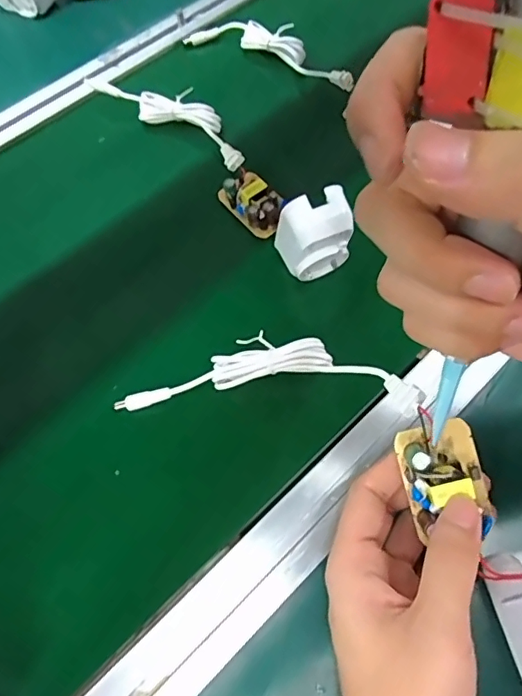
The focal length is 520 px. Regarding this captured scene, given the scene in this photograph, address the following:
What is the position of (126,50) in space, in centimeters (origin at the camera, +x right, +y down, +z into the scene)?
(-13.7, -30.5, 52.2)

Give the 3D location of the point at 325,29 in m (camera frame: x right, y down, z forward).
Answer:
(0.088, -0.430, 0.676)

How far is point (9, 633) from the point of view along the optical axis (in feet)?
1.037

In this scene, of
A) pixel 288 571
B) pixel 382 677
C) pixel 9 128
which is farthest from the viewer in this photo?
pixel 9 128

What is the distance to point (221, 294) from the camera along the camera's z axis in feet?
1.771

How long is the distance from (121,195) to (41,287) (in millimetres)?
120

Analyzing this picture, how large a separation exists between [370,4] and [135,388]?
53.8cm

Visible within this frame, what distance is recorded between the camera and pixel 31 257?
0.509 meters

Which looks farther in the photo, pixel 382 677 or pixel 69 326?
pixel 69 326

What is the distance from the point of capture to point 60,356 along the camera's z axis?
0.522m

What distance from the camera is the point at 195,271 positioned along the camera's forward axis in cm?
53.7

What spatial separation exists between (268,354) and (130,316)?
254 mm

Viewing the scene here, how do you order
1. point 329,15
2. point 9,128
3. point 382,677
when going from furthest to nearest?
point 329,15 > point 9,128 > point 382,677

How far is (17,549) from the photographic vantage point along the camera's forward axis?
13.54 inches

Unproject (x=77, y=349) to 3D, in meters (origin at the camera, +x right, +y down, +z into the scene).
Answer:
(-0.184, 0.001, 0.528)

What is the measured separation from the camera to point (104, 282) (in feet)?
1.745

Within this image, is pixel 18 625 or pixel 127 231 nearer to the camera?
pixel 18 625

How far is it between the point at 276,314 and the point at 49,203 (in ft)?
0.806

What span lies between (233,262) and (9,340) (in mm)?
228

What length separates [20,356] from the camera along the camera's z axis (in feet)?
1.661

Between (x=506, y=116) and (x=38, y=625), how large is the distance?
358 mm

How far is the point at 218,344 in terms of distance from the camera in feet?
1.791

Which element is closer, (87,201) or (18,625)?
(18,625)
